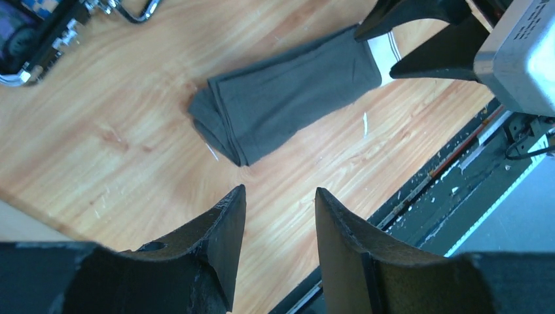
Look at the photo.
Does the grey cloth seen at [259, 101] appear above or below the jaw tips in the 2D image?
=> above
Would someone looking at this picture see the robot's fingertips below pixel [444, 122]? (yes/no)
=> yes
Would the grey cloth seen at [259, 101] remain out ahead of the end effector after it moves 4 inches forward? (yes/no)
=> yes
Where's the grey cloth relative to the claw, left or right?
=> left
